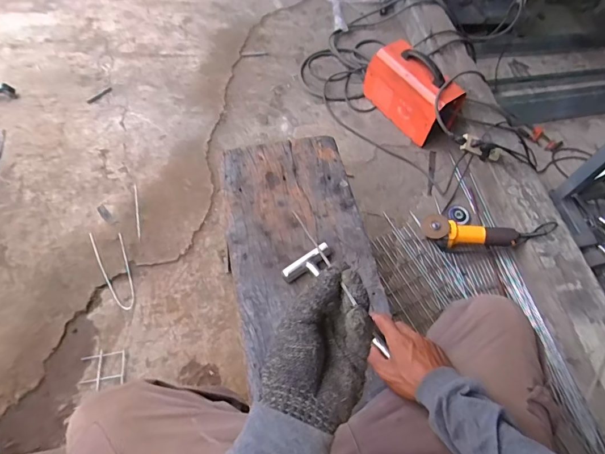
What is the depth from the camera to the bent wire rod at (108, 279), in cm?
105.5
